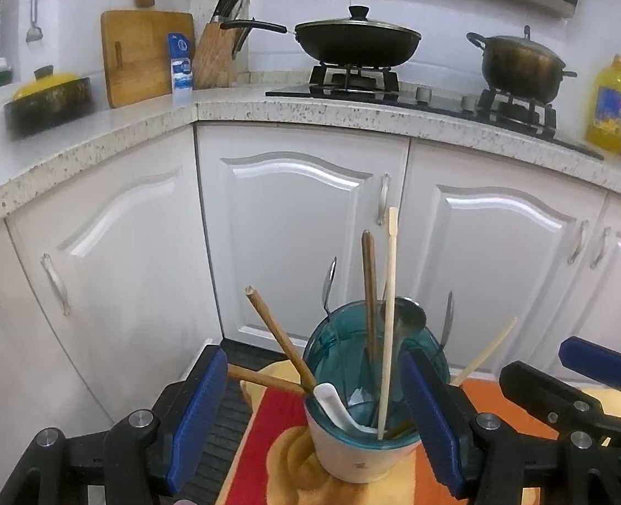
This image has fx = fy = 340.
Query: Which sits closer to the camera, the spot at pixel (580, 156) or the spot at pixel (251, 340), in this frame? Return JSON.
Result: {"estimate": "spot at pixel (580, 156)"}
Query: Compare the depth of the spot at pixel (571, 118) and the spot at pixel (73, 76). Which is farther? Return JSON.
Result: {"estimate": "spot at pixel (571, 118)"}
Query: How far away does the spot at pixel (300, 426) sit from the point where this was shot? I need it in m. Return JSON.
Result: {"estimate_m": 0.327}
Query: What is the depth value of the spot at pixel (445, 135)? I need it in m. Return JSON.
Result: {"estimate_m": 0.537}
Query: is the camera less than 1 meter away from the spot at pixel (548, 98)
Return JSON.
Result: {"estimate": true}
